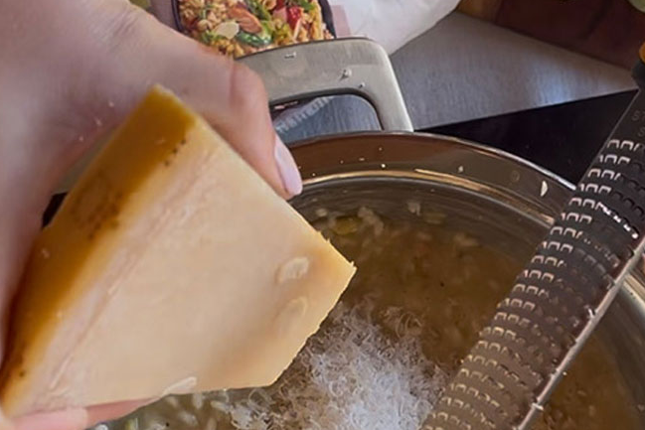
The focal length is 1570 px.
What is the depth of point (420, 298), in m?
0.648
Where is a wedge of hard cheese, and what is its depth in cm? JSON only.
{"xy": [164, 275], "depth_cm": 47.2}
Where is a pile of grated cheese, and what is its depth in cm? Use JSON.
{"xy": [338, 429], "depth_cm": 62.6}
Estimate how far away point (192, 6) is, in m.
0.652
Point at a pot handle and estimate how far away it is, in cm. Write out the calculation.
Location: (334, 75)
Opposite edges: (240, 59), (399, 88)
Apparent size = sqrt((399 - 240)**2 + (88 - 59)**2) = 162 px
Physical size ~ 6.2 cm
Depth = focal length * physical size / apparent size = 1570 * 6.2 / 162 = 60.1 cm
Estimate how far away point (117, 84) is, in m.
0.494
